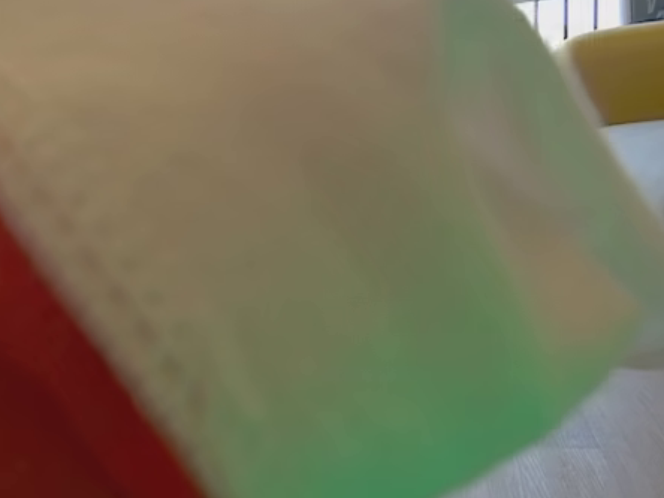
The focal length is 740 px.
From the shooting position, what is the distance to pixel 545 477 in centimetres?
124.3

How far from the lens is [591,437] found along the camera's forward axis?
4.440 feet

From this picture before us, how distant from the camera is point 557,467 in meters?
1.268

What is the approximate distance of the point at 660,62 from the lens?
2655 millimetres

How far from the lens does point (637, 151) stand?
80.12 inches
